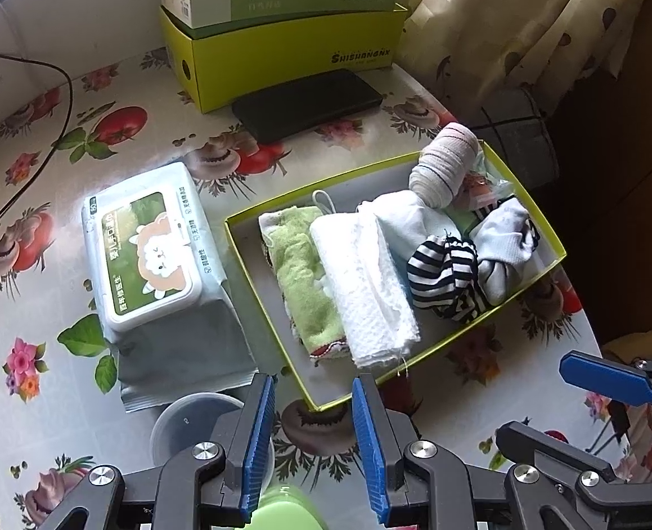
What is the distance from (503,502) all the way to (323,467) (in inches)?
7.14

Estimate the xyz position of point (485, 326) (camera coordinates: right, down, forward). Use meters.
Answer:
(0.139, 0.050, 0.276)

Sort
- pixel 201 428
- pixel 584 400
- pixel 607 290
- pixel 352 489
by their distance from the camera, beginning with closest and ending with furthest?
pixel 201 428
pixel 352 489
pixel 584 400
pixel 607 290

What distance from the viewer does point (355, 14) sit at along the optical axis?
0.32 metres

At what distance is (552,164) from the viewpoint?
0.65 m

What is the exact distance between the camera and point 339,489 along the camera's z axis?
0.677ft

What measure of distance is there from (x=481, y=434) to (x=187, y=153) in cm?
37.0

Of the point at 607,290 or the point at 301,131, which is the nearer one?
the point at 301,131

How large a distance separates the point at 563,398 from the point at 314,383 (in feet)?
0.79

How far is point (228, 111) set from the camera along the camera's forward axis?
348mm

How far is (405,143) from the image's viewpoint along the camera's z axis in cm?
35.7

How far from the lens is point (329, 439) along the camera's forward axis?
0.22 meters

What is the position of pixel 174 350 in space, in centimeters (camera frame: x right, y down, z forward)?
(-9.3, 5.1, 19.3)

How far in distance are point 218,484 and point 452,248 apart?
0.694ft

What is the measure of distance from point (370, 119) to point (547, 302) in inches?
10.71

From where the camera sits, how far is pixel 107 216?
203mm

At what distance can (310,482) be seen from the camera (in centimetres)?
20.6

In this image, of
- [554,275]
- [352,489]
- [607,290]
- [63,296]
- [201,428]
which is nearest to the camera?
[201,428]

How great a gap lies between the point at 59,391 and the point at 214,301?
0.17m

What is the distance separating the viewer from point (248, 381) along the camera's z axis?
20.5 cm

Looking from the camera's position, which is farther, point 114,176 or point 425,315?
point 114,176

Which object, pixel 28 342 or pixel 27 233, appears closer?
pixel 28 342

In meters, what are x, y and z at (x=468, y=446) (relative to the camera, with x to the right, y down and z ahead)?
(0.115, 0.140, 0.229)
